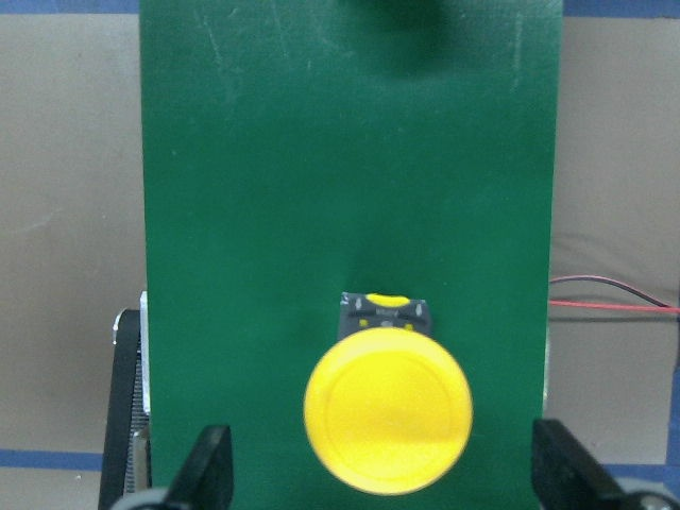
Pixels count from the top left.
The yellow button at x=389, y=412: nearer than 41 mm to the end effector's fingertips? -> Yes
